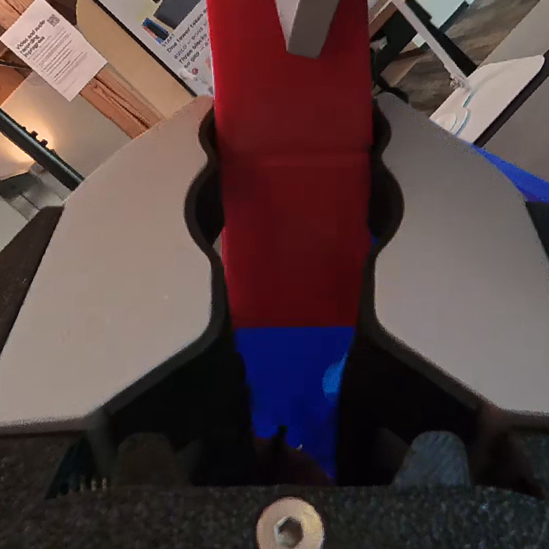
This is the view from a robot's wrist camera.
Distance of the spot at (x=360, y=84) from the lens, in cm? That's 10.4cm.
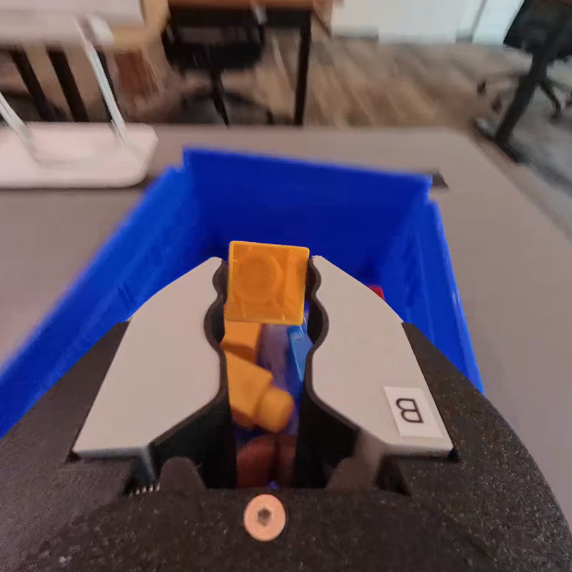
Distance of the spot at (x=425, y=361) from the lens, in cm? That's 8.4cm.
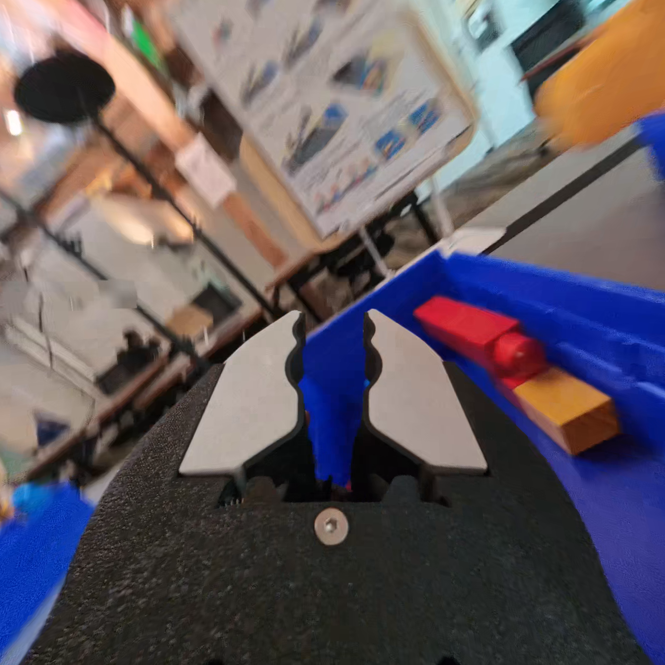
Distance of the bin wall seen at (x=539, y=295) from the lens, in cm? That's 17.4cm.
